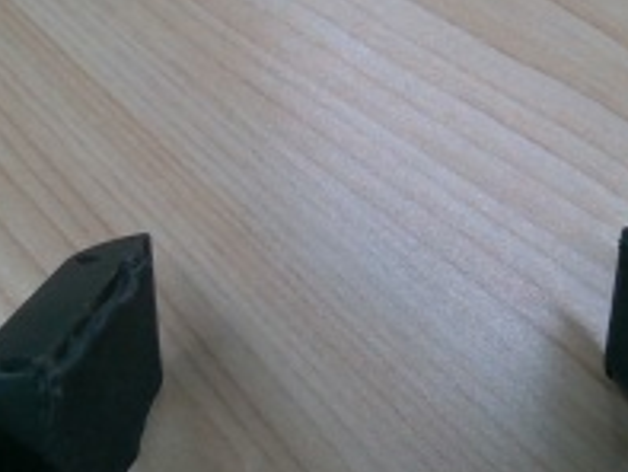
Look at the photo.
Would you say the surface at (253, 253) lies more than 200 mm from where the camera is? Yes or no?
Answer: No
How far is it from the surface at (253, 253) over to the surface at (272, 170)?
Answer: My estimate is 16 mm.
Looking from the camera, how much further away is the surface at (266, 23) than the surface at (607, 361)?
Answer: The surface at (266, 23) sits 34 mm further back.
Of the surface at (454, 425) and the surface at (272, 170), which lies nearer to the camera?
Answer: It looks like the surface at (454, 425) is nearer.
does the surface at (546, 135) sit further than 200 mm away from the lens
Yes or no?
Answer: No
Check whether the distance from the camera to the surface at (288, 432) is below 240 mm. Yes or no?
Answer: Yes
